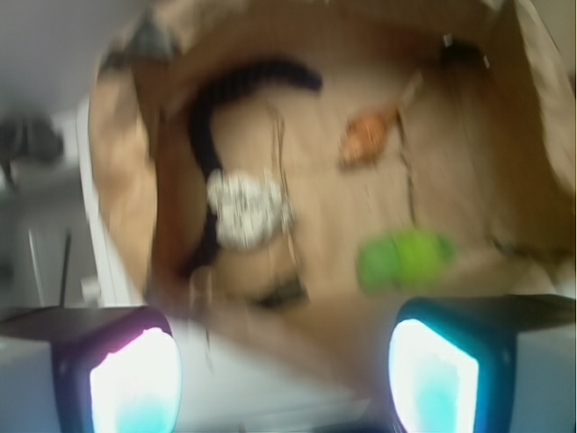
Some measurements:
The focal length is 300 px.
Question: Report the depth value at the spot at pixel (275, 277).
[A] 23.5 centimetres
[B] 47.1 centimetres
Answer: A

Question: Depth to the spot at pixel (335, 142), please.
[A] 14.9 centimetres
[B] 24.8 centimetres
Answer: B

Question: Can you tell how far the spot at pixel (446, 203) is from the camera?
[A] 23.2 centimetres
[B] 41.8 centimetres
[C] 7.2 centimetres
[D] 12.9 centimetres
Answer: A

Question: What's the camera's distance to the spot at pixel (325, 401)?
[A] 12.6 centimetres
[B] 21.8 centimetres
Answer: B

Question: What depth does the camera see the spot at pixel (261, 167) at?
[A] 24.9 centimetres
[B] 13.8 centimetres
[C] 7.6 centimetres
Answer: A

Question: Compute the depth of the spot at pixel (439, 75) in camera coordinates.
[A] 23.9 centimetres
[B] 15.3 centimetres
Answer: A

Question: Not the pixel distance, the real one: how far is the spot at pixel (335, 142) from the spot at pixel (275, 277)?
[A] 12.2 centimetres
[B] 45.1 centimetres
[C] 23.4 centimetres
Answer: A

